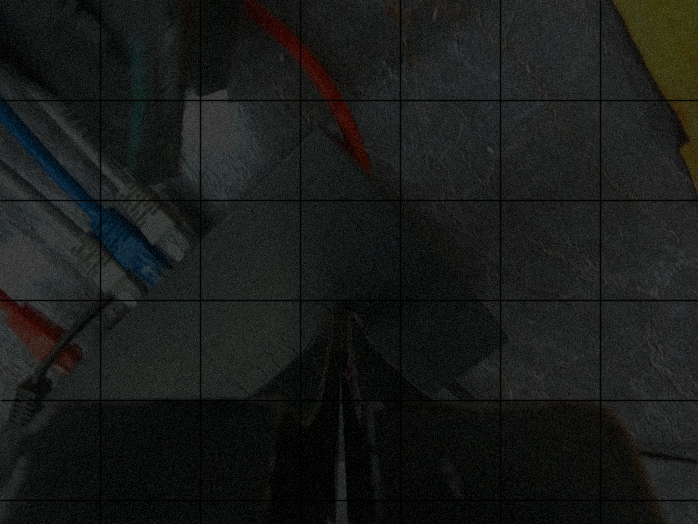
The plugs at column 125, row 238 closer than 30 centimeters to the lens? Yes
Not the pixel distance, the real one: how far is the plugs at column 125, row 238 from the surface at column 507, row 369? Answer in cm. 17.0
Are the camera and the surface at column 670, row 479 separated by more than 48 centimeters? No
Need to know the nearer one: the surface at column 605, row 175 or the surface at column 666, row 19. surface at column 666, row 19
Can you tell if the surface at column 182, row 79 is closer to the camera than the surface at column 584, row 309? Yes
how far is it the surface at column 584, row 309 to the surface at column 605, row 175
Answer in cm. 5.7
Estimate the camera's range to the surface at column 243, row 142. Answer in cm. 16.9
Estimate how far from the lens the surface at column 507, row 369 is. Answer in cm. 19.3
